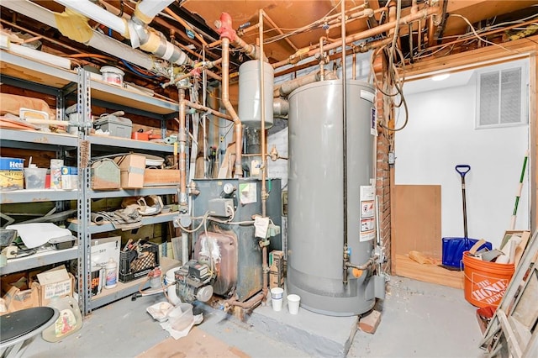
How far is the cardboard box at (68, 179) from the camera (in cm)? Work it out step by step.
Edges: (69, 166), (69, 189)
True span ≈ 17.5 cm
Span in the image = 189 − 166 = 23 px
Focal length ≈ 230 px
Distance from the camera = focal length × true span ÷ span in the image = 230 × 17.5 ÷ 23 = 175.0 cm
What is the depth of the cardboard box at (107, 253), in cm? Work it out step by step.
Edges: (104, 237), (104, 264)
True span ≈ 23.0 cm
Span in the image = 264 − 237 = 27 px
Distance from the camera = focal length × true span ÷ span in the image = 230 × 23.0 ÷ 27 = 195.9 cm
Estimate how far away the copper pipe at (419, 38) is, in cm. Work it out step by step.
Edges: (419, 20), (419, 52)
True span ≈ 29.0 cm
Span in the image = 52 − 20 = 32 px
Distance from the camera = focal length × true span ÷ span in the image = 230 × 29.0 ÷ 32 = 208.4 cm
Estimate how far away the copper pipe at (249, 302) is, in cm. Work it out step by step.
Edges: (224, 307), (265, 298)
True span ≈ 30.7 cm
Span in the image = √((265 − 224)² + (307 − 298)²) = 42 px
Distance from the camera = focal length × true span ÷ span in the image = 230 × 30.7 ÷ 42 = 168.1 cm
